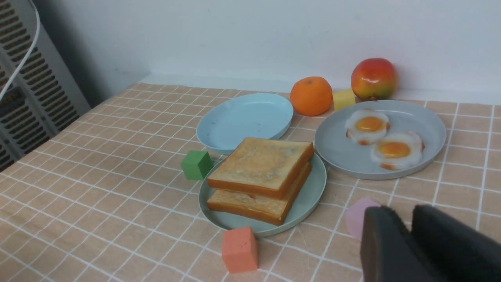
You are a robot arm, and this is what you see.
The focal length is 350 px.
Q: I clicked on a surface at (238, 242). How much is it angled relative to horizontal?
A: 2 deg.
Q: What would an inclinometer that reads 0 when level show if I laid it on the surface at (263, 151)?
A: 3 deg.
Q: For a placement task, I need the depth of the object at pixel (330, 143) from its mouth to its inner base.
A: 1.6 cm.
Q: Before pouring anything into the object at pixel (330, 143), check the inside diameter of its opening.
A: 17.6 cm.
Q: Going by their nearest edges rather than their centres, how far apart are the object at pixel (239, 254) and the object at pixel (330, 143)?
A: 15.6 cm.
